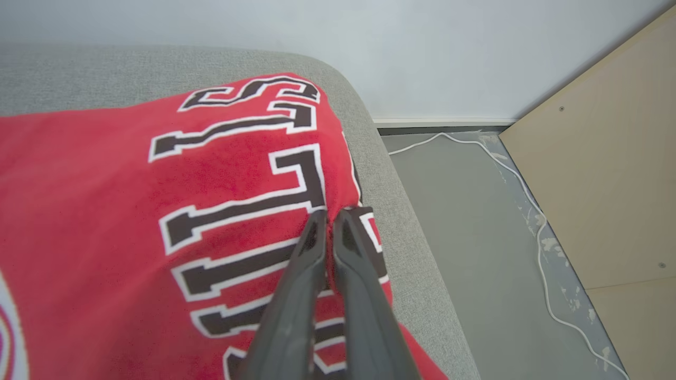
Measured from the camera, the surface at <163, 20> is 0.333 m away.
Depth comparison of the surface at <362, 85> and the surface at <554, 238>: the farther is the surface at <554, 238>.
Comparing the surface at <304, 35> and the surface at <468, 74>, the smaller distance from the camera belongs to the surface at <304, 35>.
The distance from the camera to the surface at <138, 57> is 0.233 m.
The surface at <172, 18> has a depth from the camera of 0.334 m.
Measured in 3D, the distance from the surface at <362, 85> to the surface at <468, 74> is 0.269 m.
